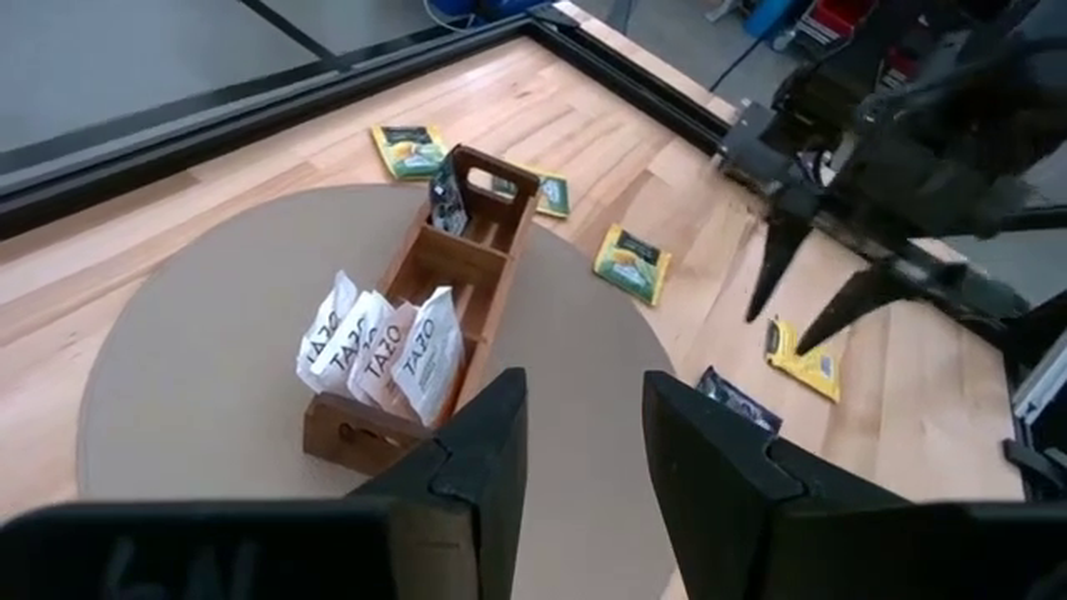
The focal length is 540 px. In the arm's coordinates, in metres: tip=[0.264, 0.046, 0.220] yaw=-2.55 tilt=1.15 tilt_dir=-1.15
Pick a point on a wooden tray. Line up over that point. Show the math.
Wooden tray: pixel (357, 435)
Where the gripper would land: below the picture
Error right in the picture ≈ -0.041 m
Error up in the picture ≈ 0.081 m
Picture right, in the arm's axes = (cos(yaw), sin(yaw)) = (cos(-2.55), sin(-2.55)) = (-0.830, -0.558)
Picture up, in the arm's axes = (-sin(yaw), cos(yaw)) = (0.558, -0.830)
Move = error right × picture right + error up × picture up = -0.041 × (-0.830, -0.558) + 0.081 × (0.558, -0.830) = (0.079, -0.044) m
Target = tip + move = (0.264, 0.046) + (0.079, -0.044) = (0.343, 0.002) m
Length of the move = √(0.079² + (-0.044)²) = 0.090 m
Lined up to begin with (within 0.02 m)? 0.090 ≥ 0.02, so no
